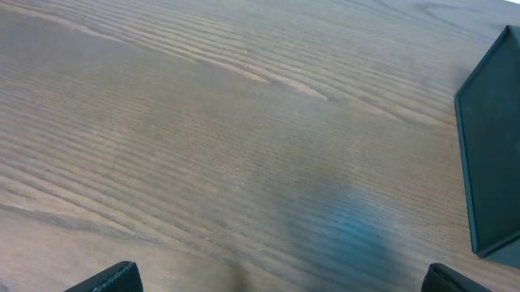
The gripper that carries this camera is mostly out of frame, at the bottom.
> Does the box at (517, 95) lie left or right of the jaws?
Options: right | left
right
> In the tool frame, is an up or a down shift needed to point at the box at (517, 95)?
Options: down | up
up
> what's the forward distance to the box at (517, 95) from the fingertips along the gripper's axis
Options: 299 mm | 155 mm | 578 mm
155 mm
